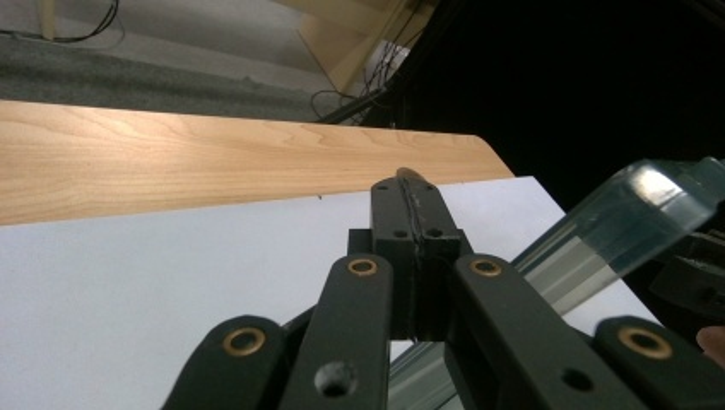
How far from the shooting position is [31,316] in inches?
5.63

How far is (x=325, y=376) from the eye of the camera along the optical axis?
0.162 feet

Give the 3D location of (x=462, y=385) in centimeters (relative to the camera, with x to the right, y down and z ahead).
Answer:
(1.9, 3.4, 7.0)

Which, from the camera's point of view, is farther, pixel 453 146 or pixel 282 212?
pixel 453 146

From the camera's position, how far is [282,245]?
0.230 m

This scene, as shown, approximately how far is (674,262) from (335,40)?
1.936m

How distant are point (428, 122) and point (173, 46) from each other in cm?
105.4

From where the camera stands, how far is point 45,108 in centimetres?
22.5

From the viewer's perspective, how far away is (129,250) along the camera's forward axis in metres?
0.178

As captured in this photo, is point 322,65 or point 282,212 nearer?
point 282,212

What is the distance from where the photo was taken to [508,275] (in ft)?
0.228

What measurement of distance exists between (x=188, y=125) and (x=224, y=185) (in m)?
0.059

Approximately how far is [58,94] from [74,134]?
1139mm

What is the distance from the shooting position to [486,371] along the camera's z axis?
67 millimetres

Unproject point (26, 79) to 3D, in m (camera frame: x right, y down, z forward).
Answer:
(-0.955, -0.358, 1.048)

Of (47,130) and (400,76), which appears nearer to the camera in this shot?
(47,130)

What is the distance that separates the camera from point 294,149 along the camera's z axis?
33.0 cm

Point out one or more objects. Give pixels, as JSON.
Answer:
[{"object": "lid", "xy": [599, 231]}]
